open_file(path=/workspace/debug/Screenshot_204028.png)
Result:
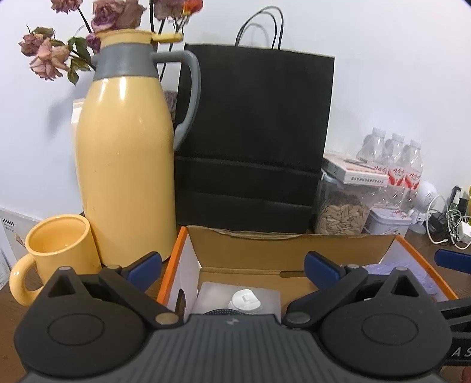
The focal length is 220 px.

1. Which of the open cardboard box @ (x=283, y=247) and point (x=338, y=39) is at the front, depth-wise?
the open cardboard box @ (x=283, y=247)
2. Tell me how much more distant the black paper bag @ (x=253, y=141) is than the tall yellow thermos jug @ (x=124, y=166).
approximately 130 mm
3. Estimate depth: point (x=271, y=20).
approximately 366 mm
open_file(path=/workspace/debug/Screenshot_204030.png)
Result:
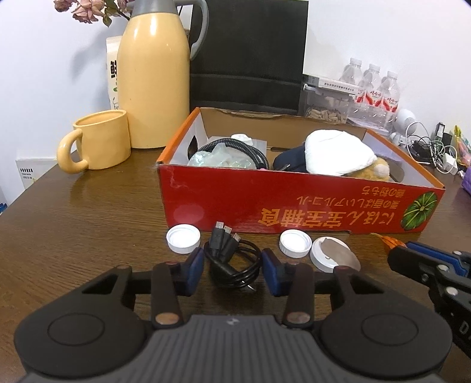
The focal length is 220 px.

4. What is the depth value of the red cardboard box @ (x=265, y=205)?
approximately 189 mm
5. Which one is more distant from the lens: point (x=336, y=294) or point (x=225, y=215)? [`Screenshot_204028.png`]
point (x=225, y=215)
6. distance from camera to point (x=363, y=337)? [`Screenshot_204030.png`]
approximately 44 mm
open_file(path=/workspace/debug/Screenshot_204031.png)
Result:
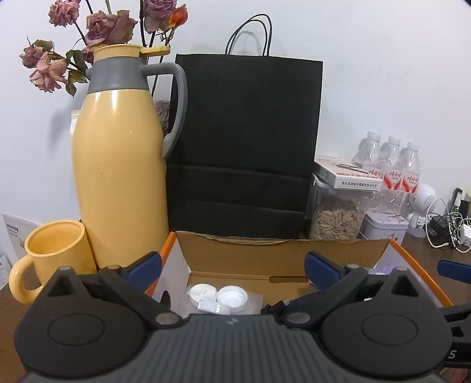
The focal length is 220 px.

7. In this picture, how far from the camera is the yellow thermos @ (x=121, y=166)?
approximately 240 mm
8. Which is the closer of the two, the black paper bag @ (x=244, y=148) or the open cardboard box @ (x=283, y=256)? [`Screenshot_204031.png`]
the open cardboard box
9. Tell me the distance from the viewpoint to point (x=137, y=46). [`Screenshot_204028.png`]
approximately 204 mm
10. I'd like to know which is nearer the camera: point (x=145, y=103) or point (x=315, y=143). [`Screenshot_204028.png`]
point (x=145, y=103)
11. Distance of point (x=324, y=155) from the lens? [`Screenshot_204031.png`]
approximately 463 mm
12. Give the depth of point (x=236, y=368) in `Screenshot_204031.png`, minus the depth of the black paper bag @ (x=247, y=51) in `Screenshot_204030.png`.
-372 mm
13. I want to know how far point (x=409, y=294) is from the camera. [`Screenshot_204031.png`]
approximately 64 mm
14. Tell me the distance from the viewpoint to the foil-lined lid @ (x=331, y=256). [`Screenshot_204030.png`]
approximately 177 mm
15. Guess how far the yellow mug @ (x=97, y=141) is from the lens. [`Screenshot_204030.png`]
approximately 282 mm
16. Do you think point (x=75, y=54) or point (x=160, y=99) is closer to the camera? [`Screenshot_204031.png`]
point (x=75, y=54)
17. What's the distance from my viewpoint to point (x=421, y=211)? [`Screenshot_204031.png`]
approximately 419 mm
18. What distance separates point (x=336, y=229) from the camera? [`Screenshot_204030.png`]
approximately 208 mm
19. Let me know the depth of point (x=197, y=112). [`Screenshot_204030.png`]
approximately 336 mm
